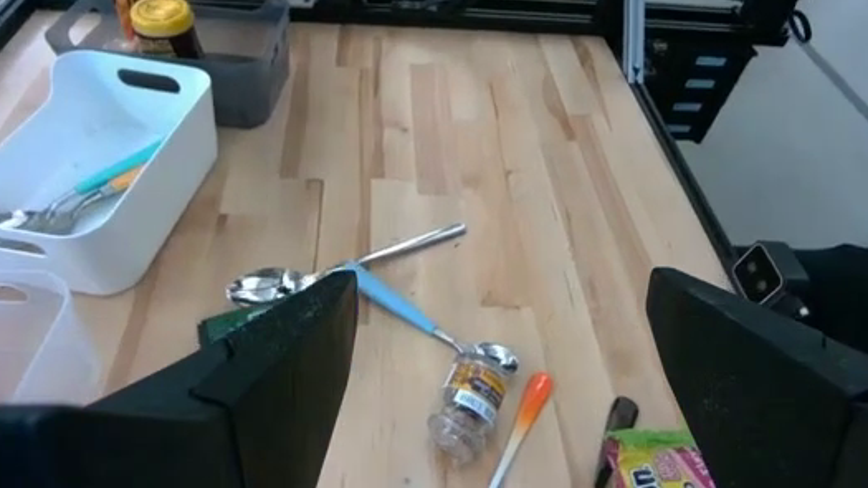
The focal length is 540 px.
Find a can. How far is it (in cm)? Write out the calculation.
Position in the image: (162, 15)
Edge pixels: (138, 36), (192, 23)
Apparent size = sqrt((192 - 138)^2 + (36 - 23)^2) = 56 px
Physical size: about 4.6 cm
Depth = focal length * physical size / apparent size = 540 * 4.6 / 56 = 44.4 cm
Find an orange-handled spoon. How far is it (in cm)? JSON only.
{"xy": [538, 391], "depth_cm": 38.0}
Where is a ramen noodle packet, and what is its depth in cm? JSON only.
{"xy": [655, 462], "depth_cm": 31.2}
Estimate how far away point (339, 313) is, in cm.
9.3
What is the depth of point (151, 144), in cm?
49.9
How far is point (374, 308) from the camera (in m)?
0.416
